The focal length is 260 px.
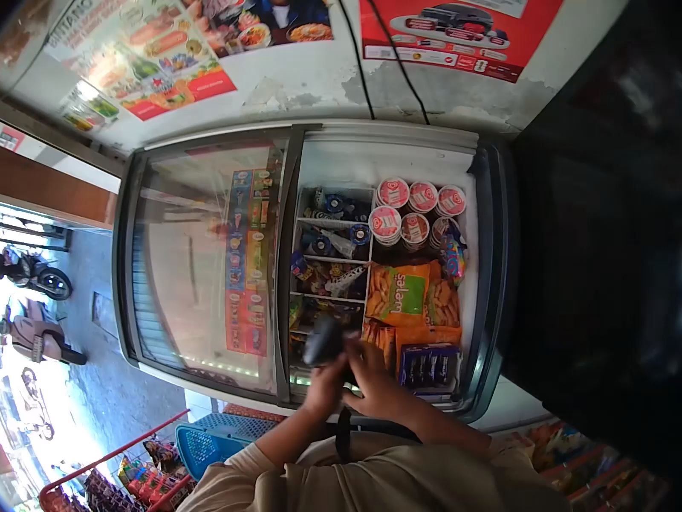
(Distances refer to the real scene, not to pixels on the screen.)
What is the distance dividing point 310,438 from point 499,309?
442 mm

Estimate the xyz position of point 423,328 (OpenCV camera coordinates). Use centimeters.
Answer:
(19.6, 16.9, 58.2)

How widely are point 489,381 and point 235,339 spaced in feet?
1.869

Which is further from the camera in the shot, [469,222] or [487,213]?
[469,222]

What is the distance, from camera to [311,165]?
2.054 ft

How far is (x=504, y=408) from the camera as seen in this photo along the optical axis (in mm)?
1031

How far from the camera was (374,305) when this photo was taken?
0.621 m

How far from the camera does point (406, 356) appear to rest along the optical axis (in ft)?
1.769

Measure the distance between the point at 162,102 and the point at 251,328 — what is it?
21.79 inches

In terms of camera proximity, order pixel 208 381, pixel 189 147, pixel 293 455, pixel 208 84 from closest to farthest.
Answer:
pixel 293 455, pixel 208 84, pixel 208 381, pixel 189 147

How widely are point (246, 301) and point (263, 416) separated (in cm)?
57.6

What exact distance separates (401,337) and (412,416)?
0.255 metres

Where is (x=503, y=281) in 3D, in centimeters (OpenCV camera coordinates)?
(33.6, 4.9, 46.6)

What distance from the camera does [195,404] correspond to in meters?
1.286

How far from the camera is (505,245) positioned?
1.529 ft

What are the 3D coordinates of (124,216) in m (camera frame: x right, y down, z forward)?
(-0.606, -0.118, 0.545)

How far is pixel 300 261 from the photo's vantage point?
2.121 ft

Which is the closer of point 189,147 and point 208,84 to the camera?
point 208,84

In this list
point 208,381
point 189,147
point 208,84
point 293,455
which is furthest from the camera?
point 189,147

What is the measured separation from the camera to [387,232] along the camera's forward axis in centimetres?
59.5

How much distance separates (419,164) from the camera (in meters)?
0.568

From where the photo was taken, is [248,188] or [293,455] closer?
[293,455]

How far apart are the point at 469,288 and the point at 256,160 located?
772 mm
